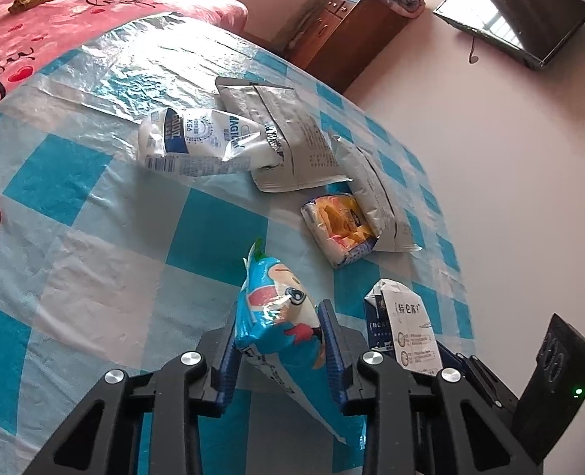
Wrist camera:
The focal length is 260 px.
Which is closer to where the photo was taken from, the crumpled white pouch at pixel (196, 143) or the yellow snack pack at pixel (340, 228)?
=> crumpled white pouch
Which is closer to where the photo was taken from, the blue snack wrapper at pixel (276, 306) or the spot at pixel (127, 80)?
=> blue snack wrapper at pixel (276, 306)
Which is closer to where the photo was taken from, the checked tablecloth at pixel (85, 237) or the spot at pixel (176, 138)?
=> checked tablecloth at pixel (85, 237)
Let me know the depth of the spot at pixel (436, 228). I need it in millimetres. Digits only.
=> 373
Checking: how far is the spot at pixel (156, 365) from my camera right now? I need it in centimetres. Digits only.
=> 9.7
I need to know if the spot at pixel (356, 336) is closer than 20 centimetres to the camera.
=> yes
